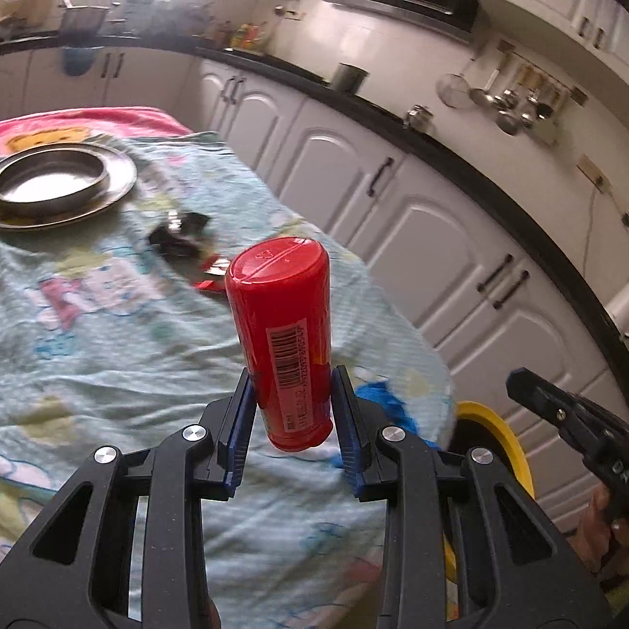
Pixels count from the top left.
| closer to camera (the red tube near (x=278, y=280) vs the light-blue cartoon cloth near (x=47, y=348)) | the red tube |
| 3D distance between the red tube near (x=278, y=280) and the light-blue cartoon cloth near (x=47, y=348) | 16.1 centimetres |
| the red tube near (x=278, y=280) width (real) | 2.8 centimetres |
